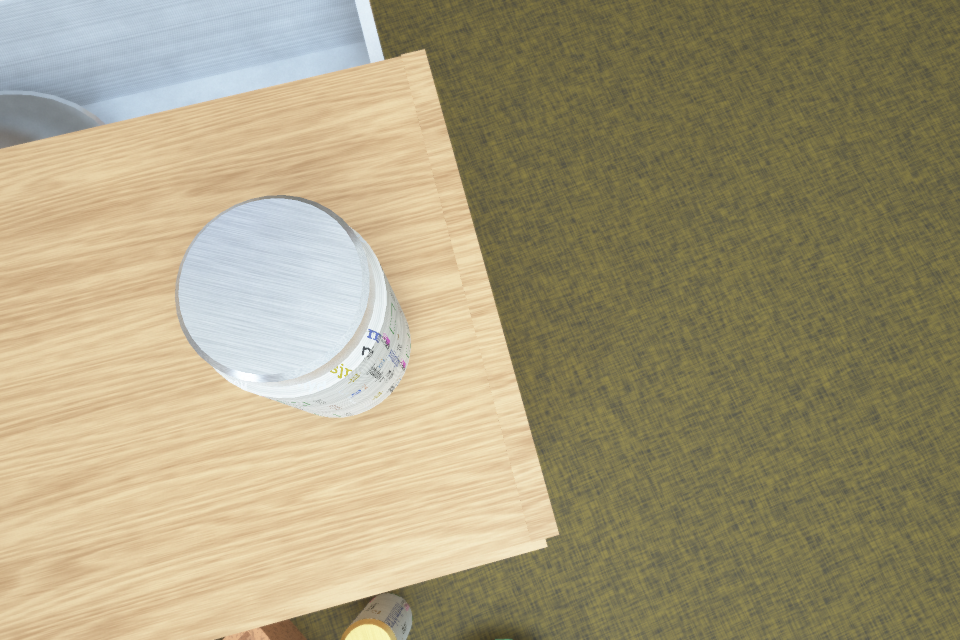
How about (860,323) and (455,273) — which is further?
(860,323)

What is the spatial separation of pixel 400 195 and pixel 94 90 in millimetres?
312

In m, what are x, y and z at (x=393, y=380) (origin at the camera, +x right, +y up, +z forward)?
(-0.036, -0.025, 0.278)

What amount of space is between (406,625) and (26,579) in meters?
0.437

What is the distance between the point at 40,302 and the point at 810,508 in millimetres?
747

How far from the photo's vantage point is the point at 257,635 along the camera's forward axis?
25.05 inches

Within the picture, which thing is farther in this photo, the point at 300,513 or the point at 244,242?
the point at 300,513

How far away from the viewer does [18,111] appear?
1.489ft

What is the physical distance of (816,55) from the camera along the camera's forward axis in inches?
33.96

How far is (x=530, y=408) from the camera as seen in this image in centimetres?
76.0

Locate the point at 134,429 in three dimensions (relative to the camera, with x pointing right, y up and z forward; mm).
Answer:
(-154, -49, 294)

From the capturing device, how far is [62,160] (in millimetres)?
323

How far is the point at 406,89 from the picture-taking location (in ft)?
1.088

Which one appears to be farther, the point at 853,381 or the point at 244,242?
the point at 853,381

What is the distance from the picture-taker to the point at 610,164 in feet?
2.717

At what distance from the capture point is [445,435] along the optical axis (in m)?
0.293

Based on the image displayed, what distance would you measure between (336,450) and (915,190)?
832mm
